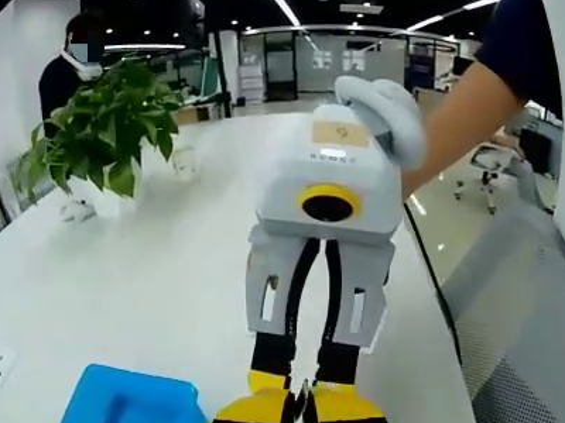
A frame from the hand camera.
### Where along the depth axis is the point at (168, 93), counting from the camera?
0.592 metres.

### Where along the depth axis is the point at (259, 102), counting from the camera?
6.445 metres.

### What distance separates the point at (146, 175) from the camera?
0.872 metres.

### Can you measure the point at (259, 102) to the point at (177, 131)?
6.234 metres.

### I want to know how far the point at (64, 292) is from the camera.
0.390 metres.

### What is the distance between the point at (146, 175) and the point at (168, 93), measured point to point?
0.362 metres.

